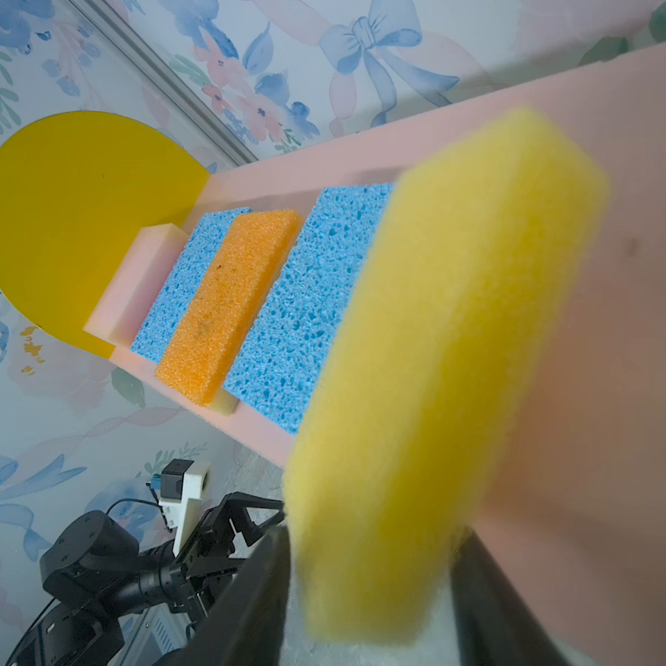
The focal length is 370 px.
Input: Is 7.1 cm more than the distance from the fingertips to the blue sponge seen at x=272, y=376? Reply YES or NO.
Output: NO
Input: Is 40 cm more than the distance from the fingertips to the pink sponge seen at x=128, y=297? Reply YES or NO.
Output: YES
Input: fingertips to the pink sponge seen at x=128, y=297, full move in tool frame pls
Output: left: 18.5 cm, down: 2.1 cm, forward: 21.4 cm
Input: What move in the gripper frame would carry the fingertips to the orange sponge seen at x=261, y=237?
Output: left: 6.2 cm, up: 3.4 cm, forward: 16.6 cm
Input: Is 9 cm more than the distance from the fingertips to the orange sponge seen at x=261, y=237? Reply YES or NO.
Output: NO
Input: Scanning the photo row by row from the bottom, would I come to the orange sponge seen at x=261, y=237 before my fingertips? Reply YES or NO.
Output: NO
